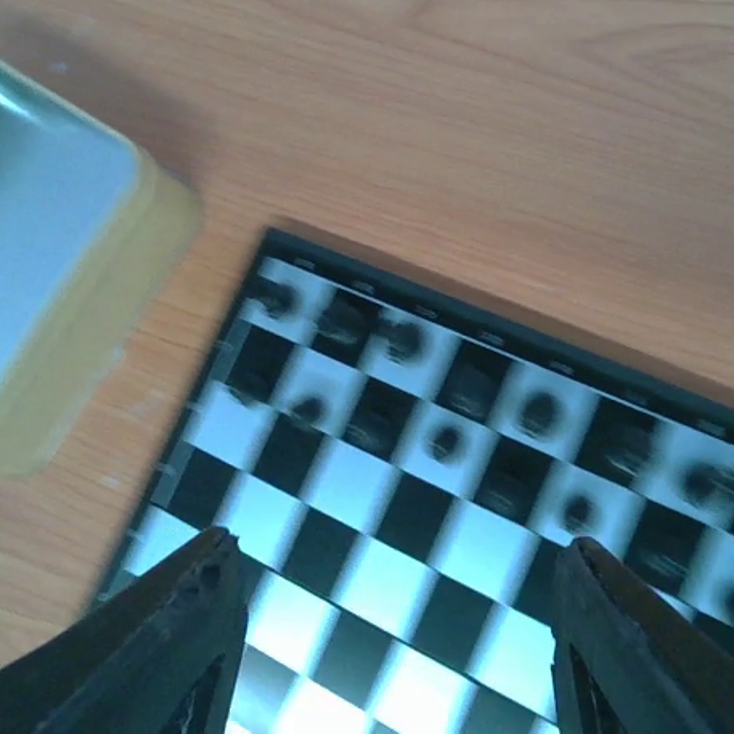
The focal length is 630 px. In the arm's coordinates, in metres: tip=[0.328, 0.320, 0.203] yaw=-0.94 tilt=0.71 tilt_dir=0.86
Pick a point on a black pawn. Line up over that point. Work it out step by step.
Black pawn: at (537, 416)
Going straight down, the gripper lands at: (489, 504)
Offset right in the image ~ 0.021 m
Offset up in the image ~ 0.035 m
Image right, in the arm's axes = (cos(yaw), sin(yaw)) = (cos(-0.94), sin(-0.94)) = (0.590, -0.808)
Image up, in the arm's axes = (-sin(yaw), cos(yaw)) = (0.808, 0.590)
Move = offset right * image right + offset up * image up = 0.021 * (0.590, -0.808) + 0.035 * (0.808, 0.590) = (0.041, 0.004) m
Goal = tip + move = (0.328, 0.320) + (0.041, 0.004) = (0.369, 0.324) m
Length of the move = sqrt(0.041**2 + 0.004**2) = 0.041 m
Lined up already (within 0.02 m)? 0.041 >= 0.02, so no
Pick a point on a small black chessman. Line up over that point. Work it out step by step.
Small black chessman: at (402, 448)
Going straight down, the gripper lands at: (489, 504)
Offset right in the image ~ -0.036 m
Offset up in the image ~ 0.023 m
Image right, in the arm's axes = (cos(yaw), sin(yaw)) = (cos(-0.94), sin(-0.94)) = (0.590, -0.808)
Image up, in the arm's axes = (-sin(yaw), cos(yaw)) = (0.808, 0.590)
Move = offset right * image right + offset up * image up = -0.036 * (0.590, -0.808) + 0.023 * (0.808, 0.590) = (-0.003, 0.043) m
Goal = tip + move = (0.328, 0.320) + (-0.003, 0.043) = (0.325, 0.363) m
Length of the move = sqrt((-0.003)**2 + 0.043**2) = 0.043 m
Lined up already (within 0.02 m)? 0.043 >= 0.02, so no
